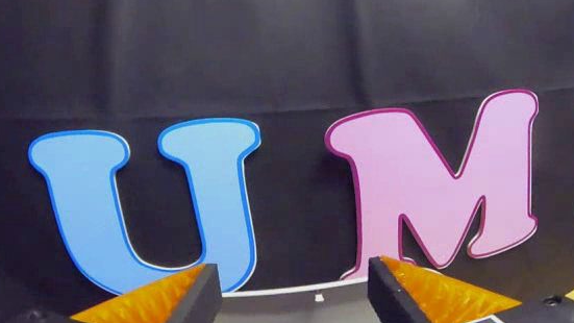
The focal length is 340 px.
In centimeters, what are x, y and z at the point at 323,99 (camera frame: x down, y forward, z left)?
(-8.9, 41.4, -4.7)

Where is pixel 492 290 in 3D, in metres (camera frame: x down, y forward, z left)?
(0.295, 0.491, -0.368)

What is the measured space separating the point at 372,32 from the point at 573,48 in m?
0.430

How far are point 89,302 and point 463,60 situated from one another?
28.47 inches

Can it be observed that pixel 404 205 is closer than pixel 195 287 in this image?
No

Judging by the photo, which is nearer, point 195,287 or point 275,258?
point 195,287

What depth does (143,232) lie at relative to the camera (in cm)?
42.0

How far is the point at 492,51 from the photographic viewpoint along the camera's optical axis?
41.7cm

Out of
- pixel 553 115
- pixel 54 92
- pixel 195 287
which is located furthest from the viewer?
pixel 553 115

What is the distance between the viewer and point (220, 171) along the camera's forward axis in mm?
414

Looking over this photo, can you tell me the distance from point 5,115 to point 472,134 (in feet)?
2.310

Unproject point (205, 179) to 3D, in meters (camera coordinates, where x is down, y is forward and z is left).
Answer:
(0.029, 0.413, 0.102)

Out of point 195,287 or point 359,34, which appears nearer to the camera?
point 195,287

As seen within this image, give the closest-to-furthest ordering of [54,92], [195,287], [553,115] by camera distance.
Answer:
[195,287] → [54,92] → [553,115]

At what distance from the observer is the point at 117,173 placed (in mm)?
401

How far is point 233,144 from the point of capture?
16.18 inches

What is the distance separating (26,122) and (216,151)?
297mm

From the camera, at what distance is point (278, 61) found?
403 mm

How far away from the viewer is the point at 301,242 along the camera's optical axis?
1.455 feet

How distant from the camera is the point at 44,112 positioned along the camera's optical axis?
0.380 metres

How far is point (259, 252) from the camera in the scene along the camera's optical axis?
0.440m

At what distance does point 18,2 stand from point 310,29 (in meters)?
0.487

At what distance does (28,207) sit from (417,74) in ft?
2.027
